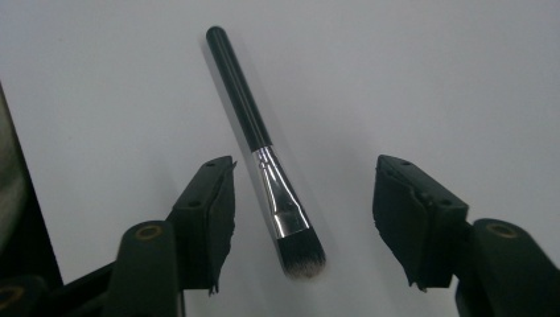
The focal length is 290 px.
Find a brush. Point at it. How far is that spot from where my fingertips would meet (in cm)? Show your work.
Where the fingertips would meet: pixel (302, 175), depth ~ 11.2 cm
Brush: pixel (300, 248), depth ~ 14.1 cm
Forward = object depth - fingertip depth = 14.1 - 11.2 = 2.9 cm
Right of the fingertips ~ 0.2 cm
Down from the fingertips ~ 3.8 cm
Total distance = sqrt(forward**2 + right**2 + down**2) = sqrt(2.9**2 + 0.2**2 + 3.8**2) = 4.8 cm
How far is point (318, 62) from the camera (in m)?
0.173
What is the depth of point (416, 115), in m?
0.180
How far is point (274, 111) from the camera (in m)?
0.161
